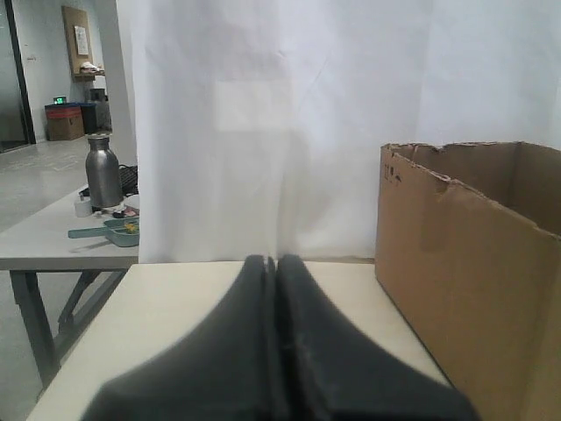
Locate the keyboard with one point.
keyboard not visible

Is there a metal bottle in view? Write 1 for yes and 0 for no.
1

